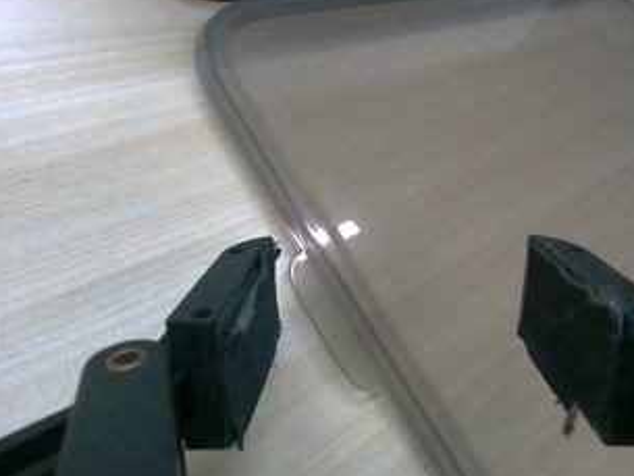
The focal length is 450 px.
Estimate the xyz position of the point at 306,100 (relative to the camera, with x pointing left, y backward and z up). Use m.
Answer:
(0.003, -0.165, 0.050)

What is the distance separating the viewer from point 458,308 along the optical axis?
0.469 ft

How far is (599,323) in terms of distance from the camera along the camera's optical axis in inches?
2.67

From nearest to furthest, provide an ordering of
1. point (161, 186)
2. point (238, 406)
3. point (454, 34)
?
1. point (238, 406)
2. point (161, 186)
3. point (454, 34)

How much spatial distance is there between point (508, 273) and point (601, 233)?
0.058m

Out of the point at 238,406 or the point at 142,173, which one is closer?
the point at 238,406

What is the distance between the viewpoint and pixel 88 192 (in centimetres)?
12.9

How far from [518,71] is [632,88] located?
85 mm

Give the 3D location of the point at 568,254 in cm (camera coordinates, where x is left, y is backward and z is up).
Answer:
(-4.9, -8.3, -0.3)

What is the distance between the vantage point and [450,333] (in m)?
0.138

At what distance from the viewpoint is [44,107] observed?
13.7 centimetres

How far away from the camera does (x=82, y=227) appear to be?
12.5 cm

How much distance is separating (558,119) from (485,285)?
0.354 ft

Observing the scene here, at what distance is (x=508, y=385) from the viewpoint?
13.5cm

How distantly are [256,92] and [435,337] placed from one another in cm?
10.3

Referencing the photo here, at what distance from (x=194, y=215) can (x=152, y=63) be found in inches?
2.28

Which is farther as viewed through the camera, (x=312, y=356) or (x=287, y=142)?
(x=287, y=142)

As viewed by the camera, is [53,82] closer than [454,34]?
Yes

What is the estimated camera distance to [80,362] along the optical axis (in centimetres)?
11.0

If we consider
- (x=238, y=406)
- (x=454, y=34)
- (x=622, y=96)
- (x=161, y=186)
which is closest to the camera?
(x=238, y=406)

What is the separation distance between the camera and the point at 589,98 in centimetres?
22.0

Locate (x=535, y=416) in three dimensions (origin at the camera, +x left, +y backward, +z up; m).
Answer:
(-0.068, -0.133, -0.055)

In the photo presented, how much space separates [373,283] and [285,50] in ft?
0.318
